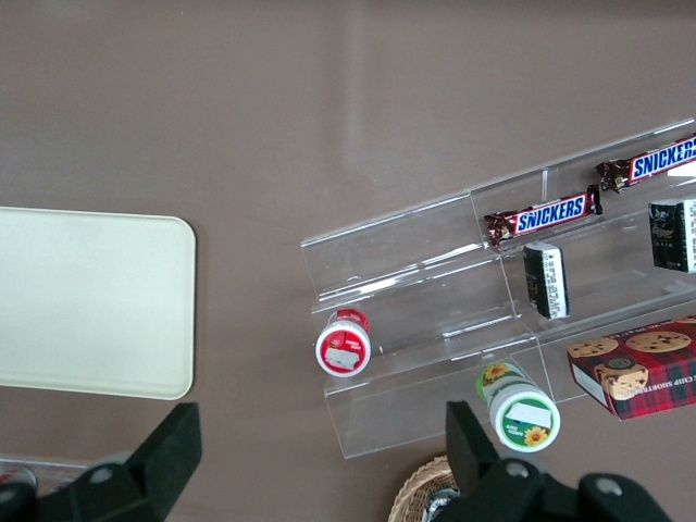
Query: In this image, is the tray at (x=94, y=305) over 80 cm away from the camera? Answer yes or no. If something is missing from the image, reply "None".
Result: no
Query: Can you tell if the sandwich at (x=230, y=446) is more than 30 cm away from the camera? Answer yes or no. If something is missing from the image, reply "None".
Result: None
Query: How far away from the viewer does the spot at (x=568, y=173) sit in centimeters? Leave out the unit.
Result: 54.9
